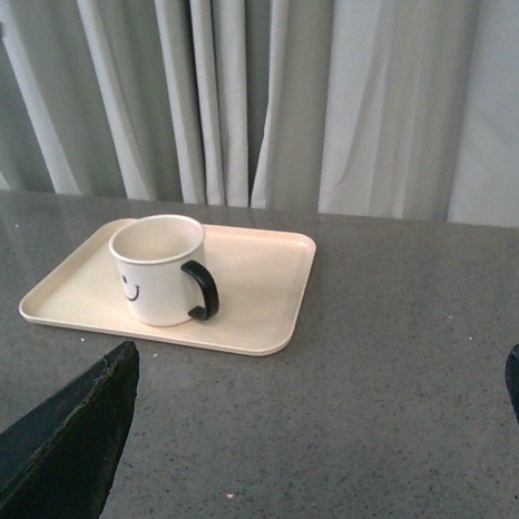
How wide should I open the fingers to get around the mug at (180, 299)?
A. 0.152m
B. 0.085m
B

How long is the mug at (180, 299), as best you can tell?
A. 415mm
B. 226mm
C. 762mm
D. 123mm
D

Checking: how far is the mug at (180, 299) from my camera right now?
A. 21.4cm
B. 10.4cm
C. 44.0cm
C

